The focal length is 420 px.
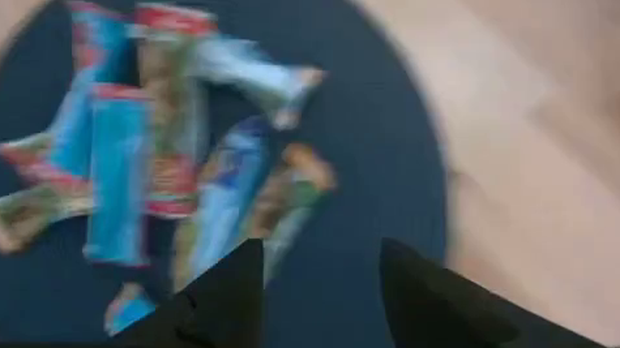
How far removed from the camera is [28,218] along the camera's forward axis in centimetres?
29.3

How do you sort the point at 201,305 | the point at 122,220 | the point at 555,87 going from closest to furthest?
the point at 201,305 → the point at 555,87 → the point at 122,220

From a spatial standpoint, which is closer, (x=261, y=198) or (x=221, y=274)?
(x=221, y=274)

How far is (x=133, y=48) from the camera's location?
0.28 meters

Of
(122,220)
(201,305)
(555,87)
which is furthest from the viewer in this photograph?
(122,220)

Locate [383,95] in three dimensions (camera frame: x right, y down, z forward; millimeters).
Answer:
(44, -47, 261)

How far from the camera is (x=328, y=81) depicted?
269mm

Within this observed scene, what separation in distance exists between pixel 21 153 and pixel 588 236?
0.37m

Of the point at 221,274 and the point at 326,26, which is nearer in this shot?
the point at 221,274

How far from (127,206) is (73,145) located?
51mm

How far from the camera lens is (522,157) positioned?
24.6 cm

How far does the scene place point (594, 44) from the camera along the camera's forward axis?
0.24 m

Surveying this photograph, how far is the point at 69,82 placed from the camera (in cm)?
31.1

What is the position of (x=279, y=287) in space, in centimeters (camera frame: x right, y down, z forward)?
(-2.0, 7.3, 27.0)

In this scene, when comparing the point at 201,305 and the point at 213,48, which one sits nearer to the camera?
the point at 201,305

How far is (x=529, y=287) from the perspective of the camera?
243 millimetres

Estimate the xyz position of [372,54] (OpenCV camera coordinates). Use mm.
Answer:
(38, -73, 264)

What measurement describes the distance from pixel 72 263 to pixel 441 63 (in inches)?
11.50

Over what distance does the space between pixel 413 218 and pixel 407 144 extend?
4.4 centimetres

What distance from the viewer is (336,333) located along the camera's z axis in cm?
26.1

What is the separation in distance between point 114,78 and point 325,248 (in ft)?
0.58

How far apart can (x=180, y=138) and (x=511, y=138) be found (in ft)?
0.65

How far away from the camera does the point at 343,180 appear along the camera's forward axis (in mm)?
264
